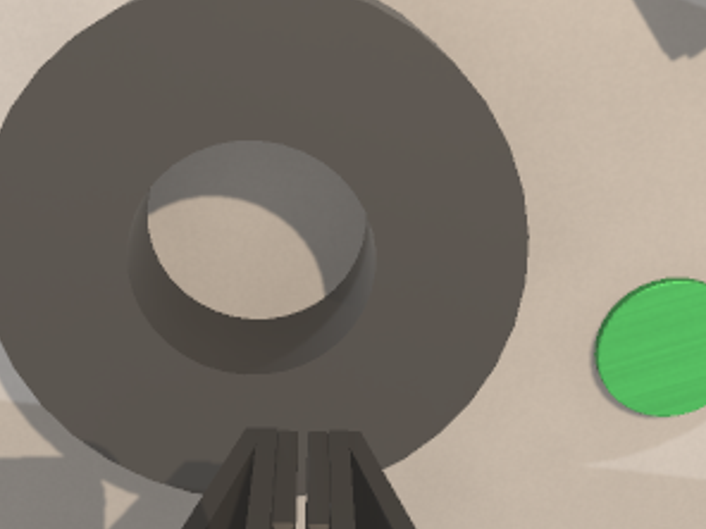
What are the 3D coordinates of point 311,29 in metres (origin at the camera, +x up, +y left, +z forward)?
(0.028, 0.005, 0.119)

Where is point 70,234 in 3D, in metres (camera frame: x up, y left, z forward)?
(0.004, 0.036, 0.126)

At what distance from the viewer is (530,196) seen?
14.8 centimetres

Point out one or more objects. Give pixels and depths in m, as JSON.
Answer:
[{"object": "coin", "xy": [671, 346], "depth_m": 0.155}]

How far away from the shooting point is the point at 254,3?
118 millimetres

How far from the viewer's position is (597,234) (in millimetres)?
150

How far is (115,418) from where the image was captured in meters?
0.135

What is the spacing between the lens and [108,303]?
130 mm

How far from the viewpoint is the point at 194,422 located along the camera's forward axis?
0.136 m

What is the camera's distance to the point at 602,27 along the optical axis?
14.0cm

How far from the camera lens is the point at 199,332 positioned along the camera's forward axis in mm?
141
